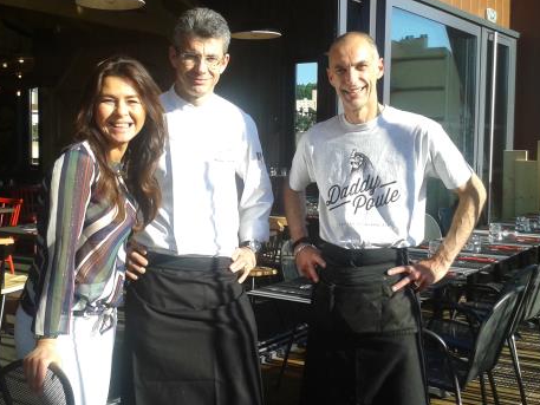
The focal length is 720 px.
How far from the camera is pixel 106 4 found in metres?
6.29

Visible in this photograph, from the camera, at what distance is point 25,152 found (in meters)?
13.8

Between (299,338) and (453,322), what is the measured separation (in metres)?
1.27

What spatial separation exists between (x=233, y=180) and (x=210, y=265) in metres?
0.29

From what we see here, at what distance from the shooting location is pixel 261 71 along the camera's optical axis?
32.7ft

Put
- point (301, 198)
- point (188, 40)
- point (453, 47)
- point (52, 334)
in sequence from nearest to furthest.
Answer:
point (52, 334), point (188, 40), point (301, 198), point (453, 47)

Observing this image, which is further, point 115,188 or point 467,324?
point 467,324

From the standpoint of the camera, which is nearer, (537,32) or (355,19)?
(355,19)

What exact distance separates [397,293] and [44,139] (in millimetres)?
11730

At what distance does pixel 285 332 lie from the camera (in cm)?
484

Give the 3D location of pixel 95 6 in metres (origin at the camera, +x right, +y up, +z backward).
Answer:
(-1.57, 1.76, -6.39)

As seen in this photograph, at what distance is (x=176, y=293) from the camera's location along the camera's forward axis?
2.21m

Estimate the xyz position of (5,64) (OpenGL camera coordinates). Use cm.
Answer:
(-395, 206, -1064)

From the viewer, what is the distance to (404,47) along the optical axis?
17.7 feet

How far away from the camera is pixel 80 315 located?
5.78 feet

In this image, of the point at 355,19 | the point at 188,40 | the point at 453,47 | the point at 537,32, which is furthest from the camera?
the point at 537,32

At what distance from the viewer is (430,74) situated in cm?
593

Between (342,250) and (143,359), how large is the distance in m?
0.72

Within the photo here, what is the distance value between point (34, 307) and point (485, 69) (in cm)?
598

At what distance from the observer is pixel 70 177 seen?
66.5 inches

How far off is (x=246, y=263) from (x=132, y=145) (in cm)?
54

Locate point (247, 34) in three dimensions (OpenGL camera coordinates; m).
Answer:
(-0.24, 1.77, -7.56)

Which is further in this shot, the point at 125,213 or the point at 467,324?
the point at 467,324
